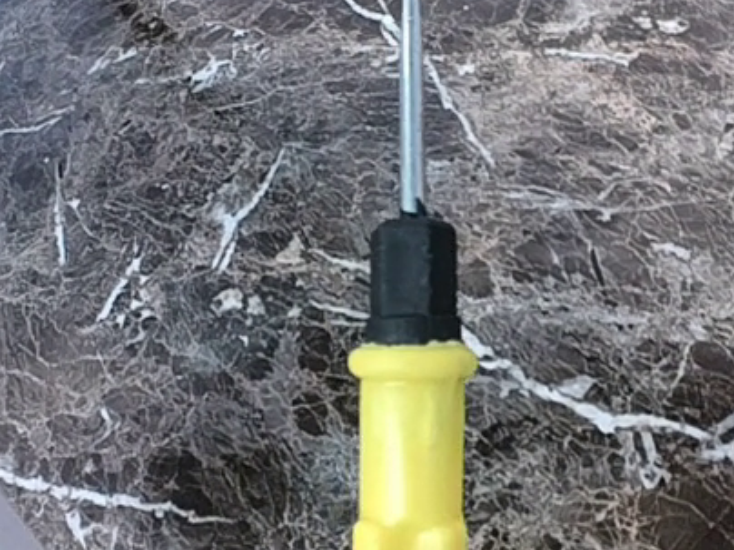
[request] I need to know: is point (x=246, y=68) nearer the camera than point (x=220, y=467) is?
[reply] No.
[request] I'd like to know which is nearer the camera: point (x=126, y=80) or point (x=326, y=262).
[reply] Point (x=326, y=262).
[request] From the camera's viewpoint, is point (x=93, y=236) closer in than point (x=542, y=483)?
[reply] No.
[request] Depth estimate for point (x=436, y=402), please. No need to be exact.
[reply] Approx. 3 in.
